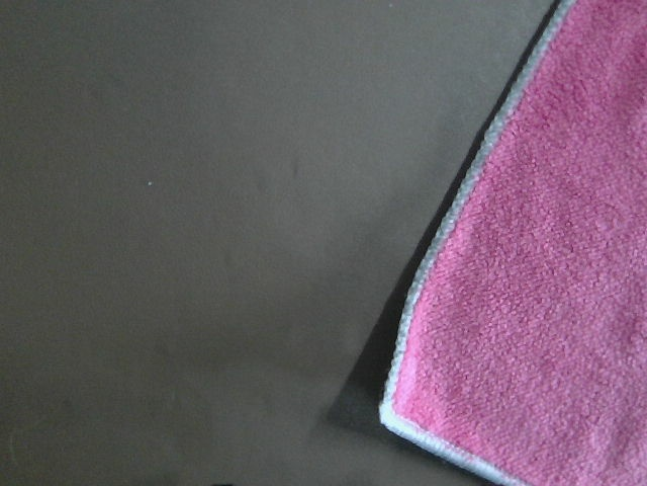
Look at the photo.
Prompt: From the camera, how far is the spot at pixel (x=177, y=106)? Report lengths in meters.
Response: 0.164

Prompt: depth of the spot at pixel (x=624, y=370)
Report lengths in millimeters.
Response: 192

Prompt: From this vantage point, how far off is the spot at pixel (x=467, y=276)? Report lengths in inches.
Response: 7.1

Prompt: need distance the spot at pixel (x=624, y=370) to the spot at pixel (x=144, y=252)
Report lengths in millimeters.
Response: 194

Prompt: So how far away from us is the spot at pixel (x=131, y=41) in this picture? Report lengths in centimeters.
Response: 16.1

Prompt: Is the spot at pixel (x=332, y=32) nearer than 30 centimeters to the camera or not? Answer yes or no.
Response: yes

